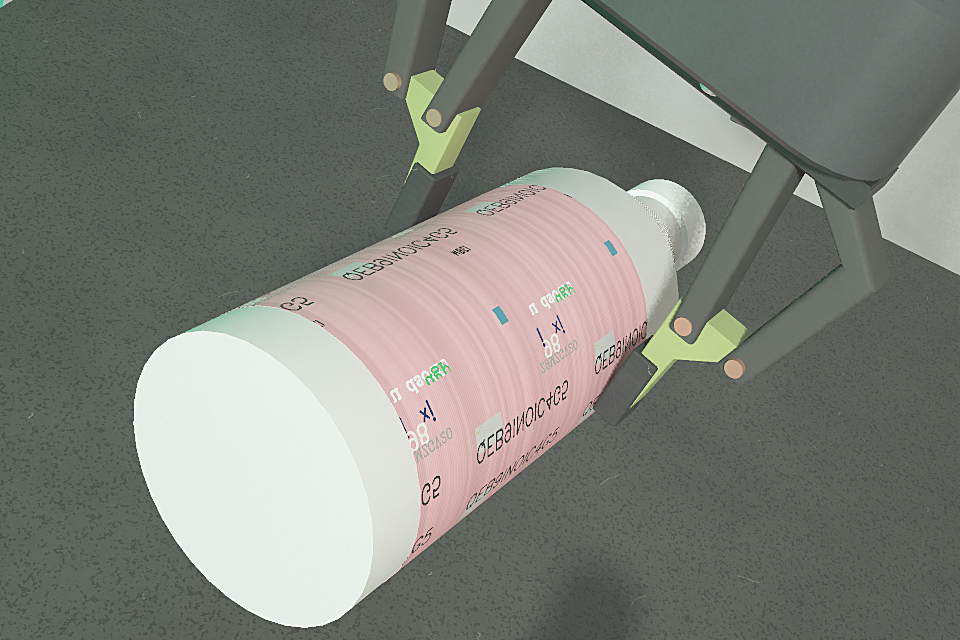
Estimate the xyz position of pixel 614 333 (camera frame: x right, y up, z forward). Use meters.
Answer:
(0.034, -0.003, 0.298)

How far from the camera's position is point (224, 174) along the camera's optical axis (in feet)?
1.734

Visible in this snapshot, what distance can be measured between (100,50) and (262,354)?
38.5cm

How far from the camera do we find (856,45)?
21.9 cm

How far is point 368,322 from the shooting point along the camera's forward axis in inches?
9.59

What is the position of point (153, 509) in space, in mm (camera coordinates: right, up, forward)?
(-107, -62, 394)

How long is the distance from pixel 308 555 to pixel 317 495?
0.016 m

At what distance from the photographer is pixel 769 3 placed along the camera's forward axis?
226mm

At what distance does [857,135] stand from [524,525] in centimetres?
25.0

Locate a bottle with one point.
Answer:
(401, 385)

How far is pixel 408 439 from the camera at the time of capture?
0.235 meters

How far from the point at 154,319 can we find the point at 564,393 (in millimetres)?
225

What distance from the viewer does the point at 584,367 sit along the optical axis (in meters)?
0.288

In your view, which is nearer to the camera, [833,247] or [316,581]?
[316,581]

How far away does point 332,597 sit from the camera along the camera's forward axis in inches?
9.48

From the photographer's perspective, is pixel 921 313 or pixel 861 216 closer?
pixel 861 216

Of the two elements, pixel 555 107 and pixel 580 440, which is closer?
pixel 580 440

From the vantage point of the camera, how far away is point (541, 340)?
0.273 metres
